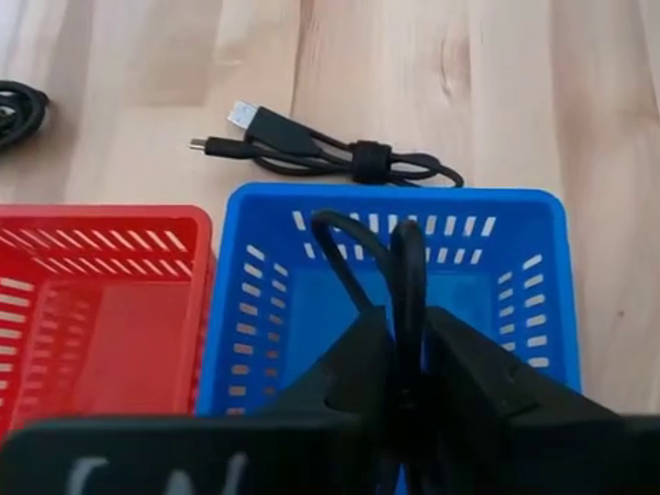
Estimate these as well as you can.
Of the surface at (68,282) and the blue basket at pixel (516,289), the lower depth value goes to the blue basket at pixel (516,289).
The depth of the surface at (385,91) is 230 millimetres.
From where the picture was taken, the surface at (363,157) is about 207 millimetres away.
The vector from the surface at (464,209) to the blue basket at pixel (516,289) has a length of 42 millimetres.
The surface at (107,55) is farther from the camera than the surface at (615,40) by 36 millimetres.
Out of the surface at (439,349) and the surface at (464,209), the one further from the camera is the surface at (464,209).
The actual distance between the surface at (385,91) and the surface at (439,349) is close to 175 millimetres.
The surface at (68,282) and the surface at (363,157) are 149 millimetres apart.
